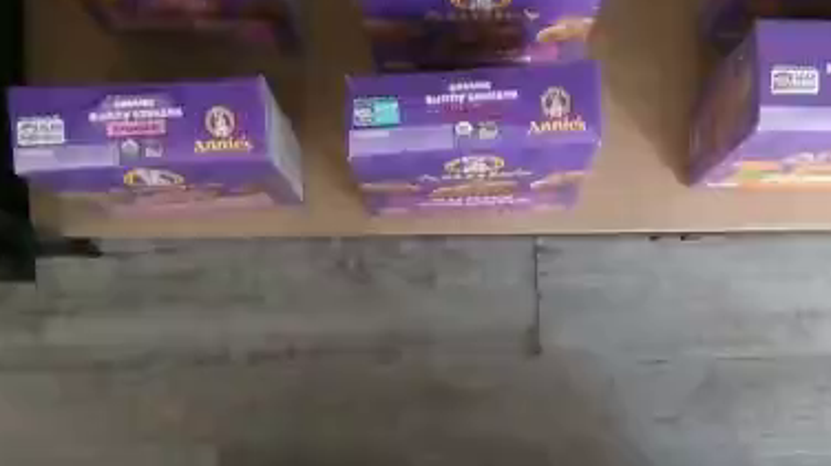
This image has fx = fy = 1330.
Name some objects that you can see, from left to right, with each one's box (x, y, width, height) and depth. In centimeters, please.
purple macaroni box: [9, 77, 294, 133], 72.3 cm
purple macaroni box: [347, 62, 254, 150], 72.1 cm

